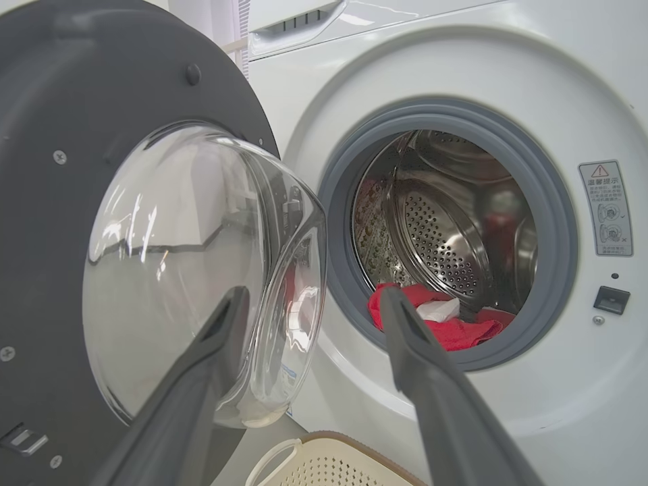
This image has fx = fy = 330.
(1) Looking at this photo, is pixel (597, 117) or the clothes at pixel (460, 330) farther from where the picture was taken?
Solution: clothes at pixel (460, 330)
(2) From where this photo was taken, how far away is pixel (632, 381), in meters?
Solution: 0.281
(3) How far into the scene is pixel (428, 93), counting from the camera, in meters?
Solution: 0.367
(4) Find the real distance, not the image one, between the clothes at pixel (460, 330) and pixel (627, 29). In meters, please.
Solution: 0.346
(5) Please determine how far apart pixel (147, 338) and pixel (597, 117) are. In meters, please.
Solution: 0.382
